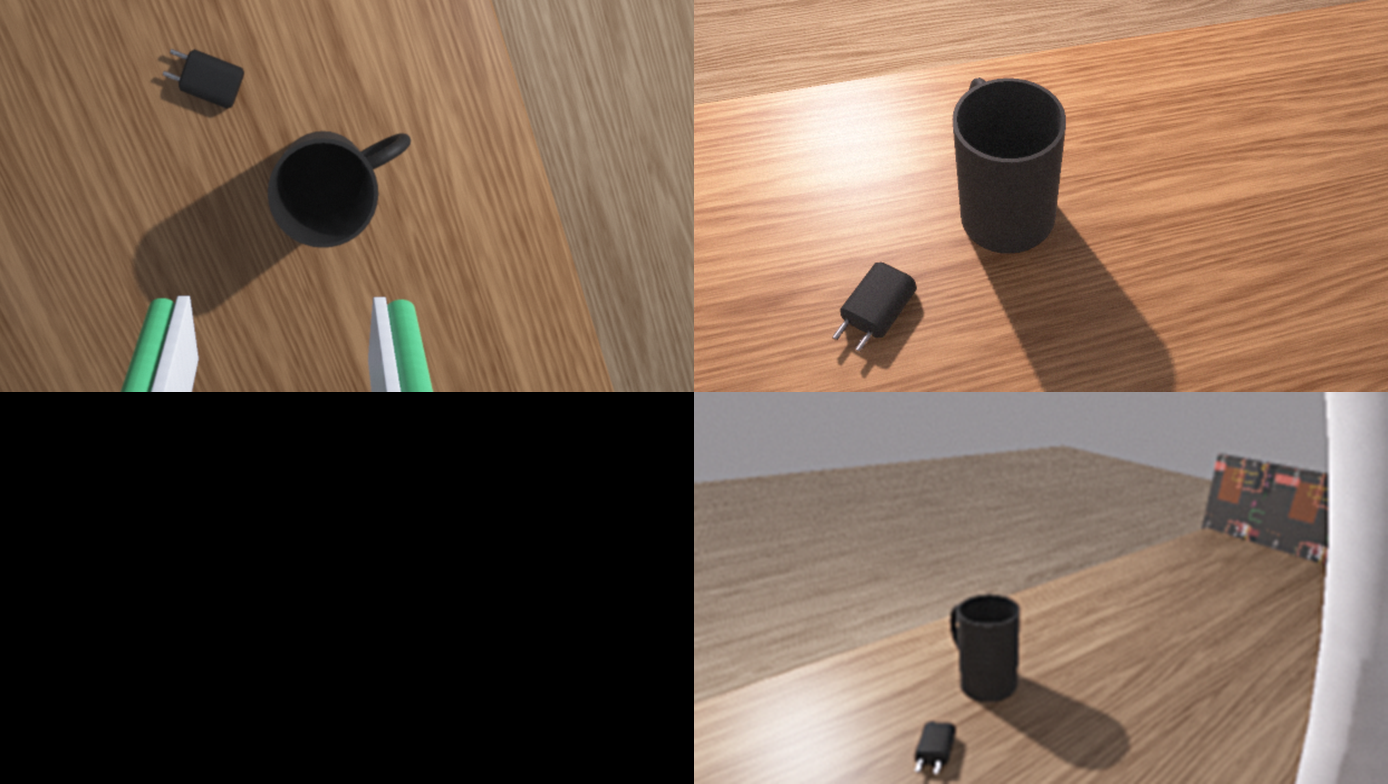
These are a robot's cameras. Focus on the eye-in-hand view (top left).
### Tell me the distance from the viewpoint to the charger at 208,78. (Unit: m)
0.489

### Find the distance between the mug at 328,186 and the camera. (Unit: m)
0.524

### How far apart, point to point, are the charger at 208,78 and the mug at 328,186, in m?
0.135

